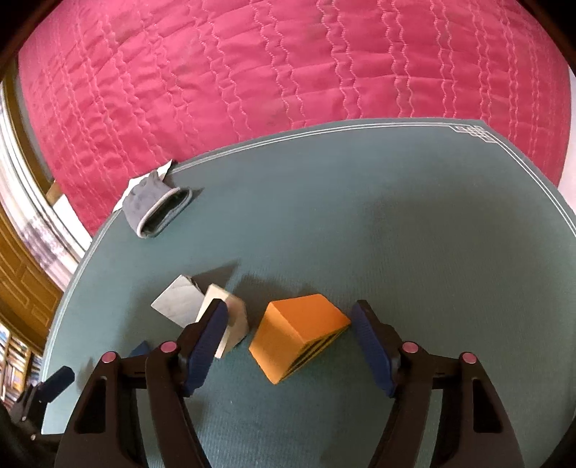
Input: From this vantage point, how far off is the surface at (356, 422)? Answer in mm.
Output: 83 mm
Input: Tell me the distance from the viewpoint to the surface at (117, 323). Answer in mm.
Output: 164 mm
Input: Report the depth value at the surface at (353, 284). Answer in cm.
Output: 13.9 cm
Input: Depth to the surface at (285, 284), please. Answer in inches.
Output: 6.0 in
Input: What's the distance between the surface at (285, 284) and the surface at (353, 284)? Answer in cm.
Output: 4.6 cm
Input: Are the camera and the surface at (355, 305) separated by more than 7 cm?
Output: yes
